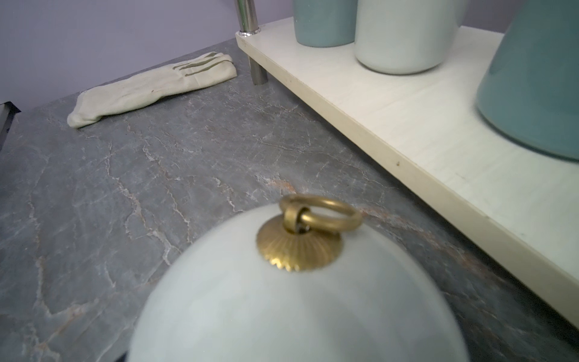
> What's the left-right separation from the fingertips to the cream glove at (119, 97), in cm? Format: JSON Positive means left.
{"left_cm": 26.7}
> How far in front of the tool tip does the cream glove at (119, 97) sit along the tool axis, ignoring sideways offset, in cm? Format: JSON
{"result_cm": 26.4}
